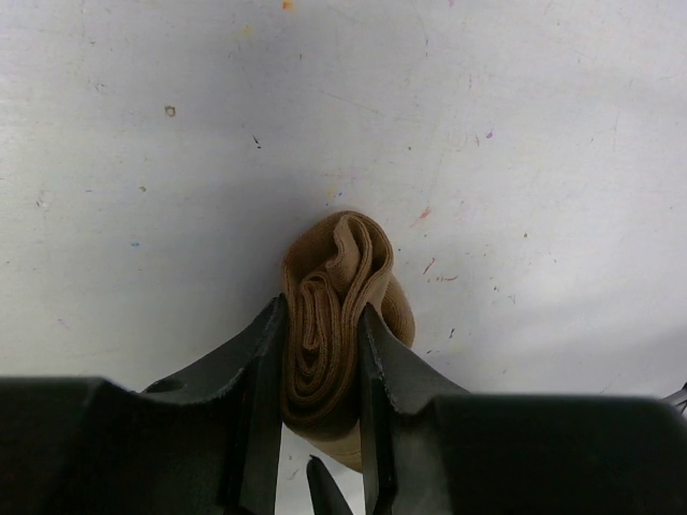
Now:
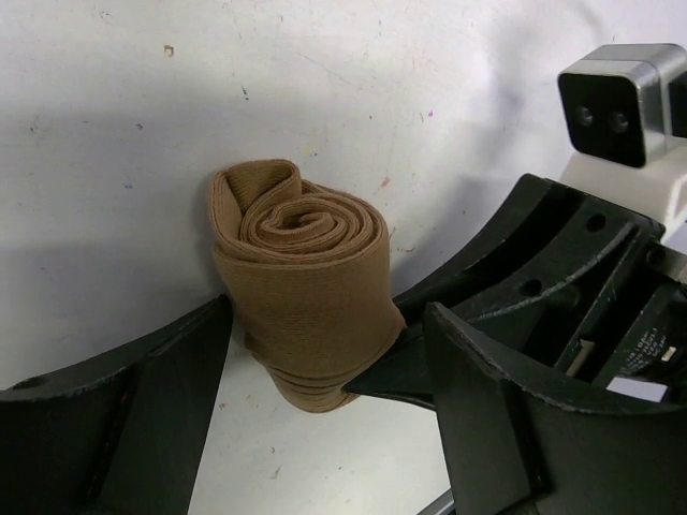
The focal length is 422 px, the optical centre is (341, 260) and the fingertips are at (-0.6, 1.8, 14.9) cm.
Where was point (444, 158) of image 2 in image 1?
[504, 180]
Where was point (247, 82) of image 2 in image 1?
[259, 130]
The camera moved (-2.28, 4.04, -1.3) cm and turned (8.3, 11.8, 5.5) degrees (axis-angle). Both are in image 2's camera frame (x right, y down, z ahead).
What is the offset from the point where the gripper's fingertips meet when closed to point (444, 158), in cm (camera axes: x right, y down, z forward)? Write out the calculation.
In image 1: (504, 180)
Lens distortion: small
Corrected for the turn = (504, 180) rotated by (-8.3, -11.8, -5.5) degrees = (403, 235)
Shift in y = 235 − 158 = 77 px
Pixels from centre = 235 − 260 = -25 px
Depth = (focal length × move down − pixels from centre × move ahead) / shift = (422 × 4.04 − (-25) × (-1.3)) / 77 = (1704.88 − 32.5) / 77 = 1672.38 / 77 = 21.7 cm
Right of the camera = (x − centre x) × depth / focal length = (444 − 341) × 21.7 / 422 = 5.3 cm
Down from the camera = (y − centre y) × depth / focal length = (158 − 260) × 21.7 / 422 = -5.2 cm
From the fingertips = (right, down, depth) − fingertips = (5.3, -5.2, 21.7) − (-0.6, 1.8, 14.9) = (5.9, -7.0, 6.8) cm
Would closing now pinch that exact spot? no
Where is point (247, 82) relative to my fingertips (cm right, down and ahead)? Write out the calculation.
In image 1: (259, 130)
Lens distortion: small
Corrected for the turn = (259, 130) rotated by (-8.3, -11.8, -5.5) degrees = (158, 201)
Shift in y = 201 − 82 = 119 px
Pixels from centre = 201 − 260 = -59 px
Depth = (focal length × move down − pixels from centre × move ahead) / shift = (422 × 4.04 − (-59) × (-1.3)) / 119 = (1704.88 − 76.7) / 119 = 1628.18 / 119 = 13.7 cm
Right of the camera = (x − centre x) × depth / focal length = (247 − 341) × 13.7 / 422 = -3.1 cm
Down from the camera = (y − centre y) × depth / focal length = (82 − 260) × 13.7 / 422 = -5.8 cm
From the fingertips = (right, down, depth) − fingertips = (-3.1, -5.8, 13.7) − (-0.6, 1.8, 14.9) = (-2.5, -7.6, -1.2) cm
Would closing now pinch that exact spot? no
